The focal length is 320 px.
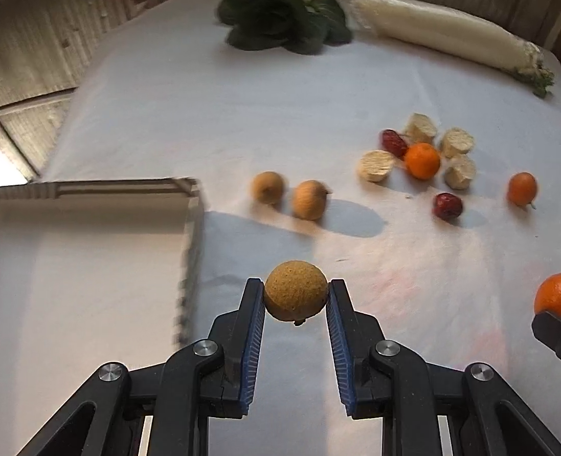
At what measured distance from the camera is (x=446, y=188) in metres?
0.249

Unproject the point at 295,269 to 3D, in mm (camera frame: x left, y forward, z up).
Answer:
(-6, 118, -16)

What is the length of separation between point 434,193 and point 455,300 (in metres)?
0.094

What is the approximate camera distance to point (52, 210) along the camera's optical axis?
22.4 centimetres

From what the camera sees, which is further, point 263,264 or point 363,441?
point 263,264

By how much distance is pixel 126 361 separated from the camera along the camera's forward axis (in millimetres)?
178

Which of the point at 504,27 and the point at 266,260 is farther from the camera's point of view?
the point at 504,27

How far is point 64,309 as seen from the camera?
19.1 cm

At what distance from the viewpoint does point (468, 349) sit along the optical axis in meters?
0.184

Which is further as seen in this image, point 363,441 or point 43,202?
point 43,202

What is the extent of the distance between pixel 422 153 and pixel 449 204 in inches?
1.90

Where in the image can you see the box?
(190, 234)

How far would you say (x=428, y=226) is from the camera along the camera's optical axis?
0.231 m

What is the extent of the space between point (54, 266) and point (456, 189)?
0.348 m

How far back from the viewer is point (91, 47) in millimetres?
542

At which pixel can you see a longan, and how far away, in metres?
(296, 297), 0.113 metres

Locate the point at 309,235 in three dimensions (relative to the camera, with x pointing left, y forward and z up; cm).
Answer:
(-2.1, 22.6, -0.6)

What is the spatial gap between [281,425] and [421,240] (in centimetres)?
16.5

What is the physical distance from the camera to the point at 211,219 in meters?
0.231
